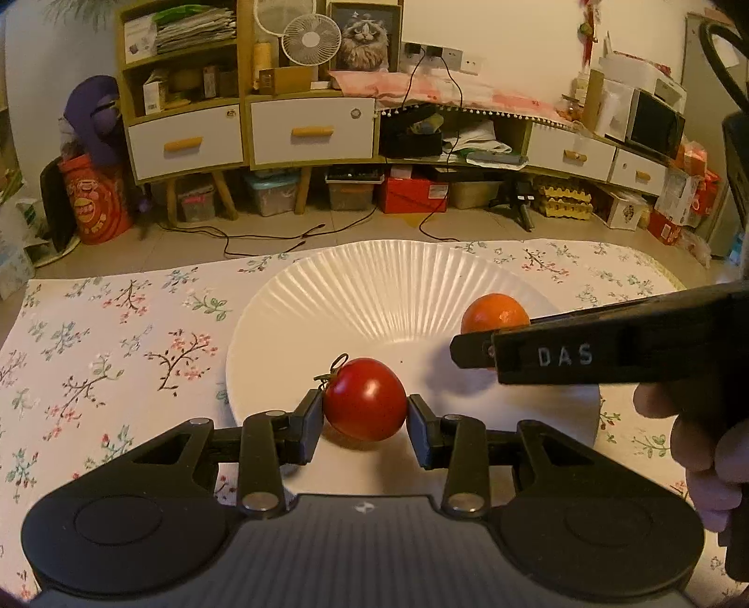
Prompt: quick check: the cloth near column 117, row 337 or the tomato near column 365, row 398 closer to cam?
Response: the tomato

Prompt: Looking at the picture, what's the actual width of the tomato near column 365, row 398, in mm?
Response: 34 mm

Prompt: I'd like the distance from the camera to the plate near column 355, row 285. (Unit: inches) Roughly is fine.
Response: 9 in

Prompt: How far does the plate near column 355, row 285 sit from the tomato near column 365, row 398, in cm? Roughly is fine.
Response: 12 cm

